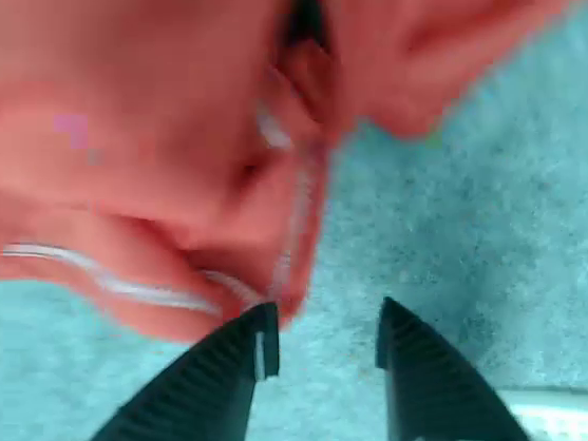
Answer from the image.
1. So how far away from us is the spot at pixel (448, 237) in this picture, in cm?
I'd estimate 17.5 cm.
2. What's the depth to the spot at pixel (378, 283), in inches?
7.2 in from the camera.
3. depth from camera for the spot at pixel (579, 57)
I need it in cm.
Its depth is about 14.8 cm.
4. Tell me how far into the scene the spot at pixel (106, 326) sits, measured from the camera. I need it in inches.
Somewhere near 7.6 in.
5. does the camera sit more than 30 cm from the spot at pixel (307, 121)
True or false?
False
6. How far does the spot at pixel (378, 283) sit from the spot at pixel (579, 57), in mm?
Roughly 98 mm in a straight line.
